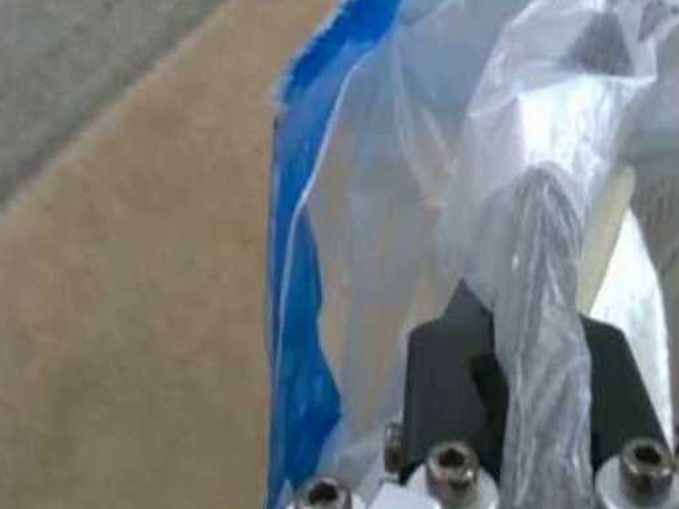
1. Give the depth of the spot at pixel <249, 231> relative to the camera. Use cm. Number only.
57.1
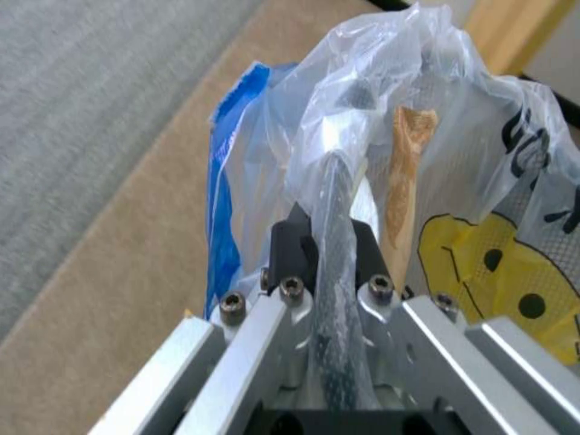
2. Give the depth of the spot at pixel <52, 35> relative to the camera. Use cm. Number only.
63.9
